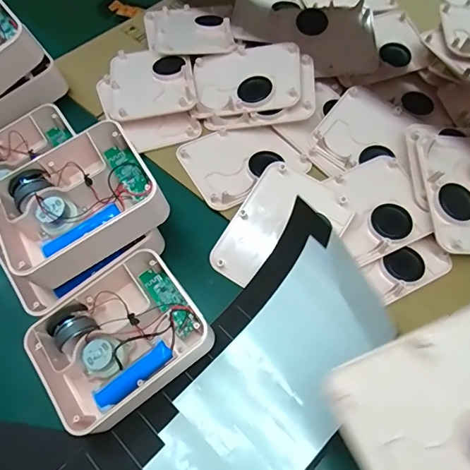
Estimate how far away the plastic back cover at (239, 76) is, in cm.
49.7
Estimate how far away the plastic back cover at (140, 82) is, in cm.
50.8
